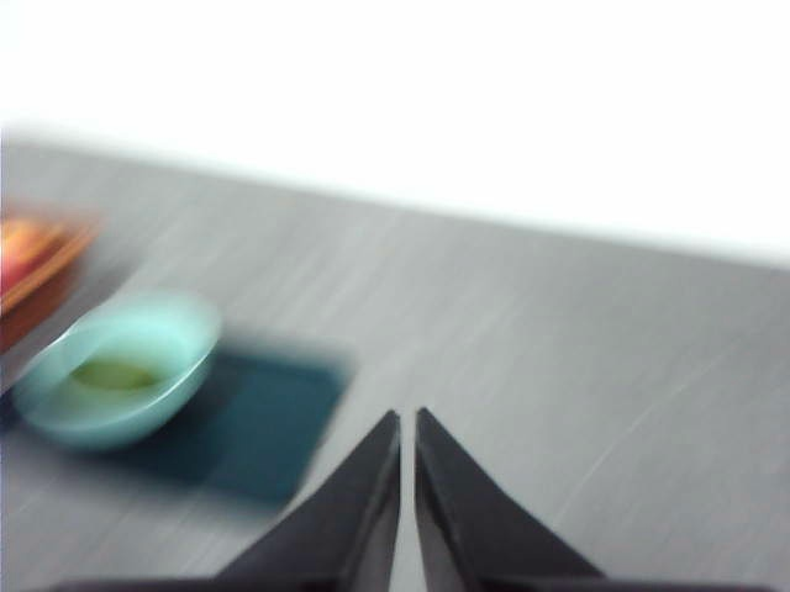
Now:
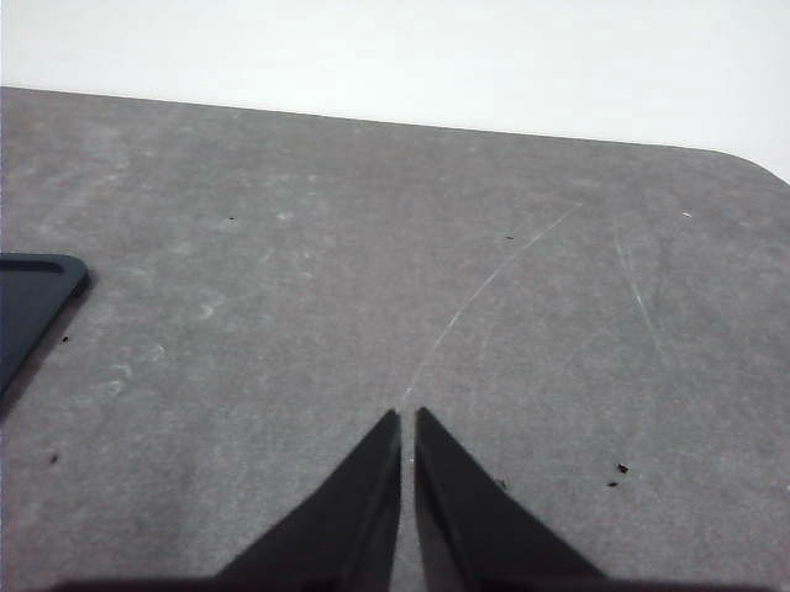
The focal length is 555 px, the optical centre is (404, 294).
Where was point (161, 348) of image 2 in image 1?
hidden
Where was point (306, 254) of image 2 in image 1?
[495, 371]
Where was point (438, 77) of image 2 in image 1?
[621, 193]
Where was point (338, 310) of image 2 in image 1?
[517, 430]
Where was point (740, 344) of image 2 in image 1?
out of view
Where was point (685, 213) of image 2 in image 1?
out of view
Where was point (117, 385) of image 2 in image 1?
hidden
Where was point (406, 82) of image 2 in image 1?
[591, 195]
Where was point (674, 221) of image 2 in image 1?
out of view
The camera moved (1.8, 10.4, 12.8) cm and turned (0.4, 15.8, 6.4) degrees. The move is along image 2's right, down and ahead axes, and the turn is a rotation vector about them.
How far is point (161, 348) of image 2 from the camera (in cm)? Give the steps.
In image 1: hidden, so can't triangulate
Depth by eye ≈ 30.7 cm
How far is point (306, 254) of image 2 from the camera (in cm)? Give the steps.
In image 1: (495, 371)
Lens distortion: small
Without the rotation = (495, 371) rotated by (-0.4, -15.8, -6.4) degrees = (349, 372)
Parallax in y = 372 - 254 = 118 px
Pixels from centre = 372 - 294 = 78 px
Depth = (focal length · move down - pixels from centre · move ahead) / parallax = (555 · 10.4 - 78 · 12.8) / 118 = (5772 - 998.4) / 118 = 4773.6 / 118 = 40.5 cm
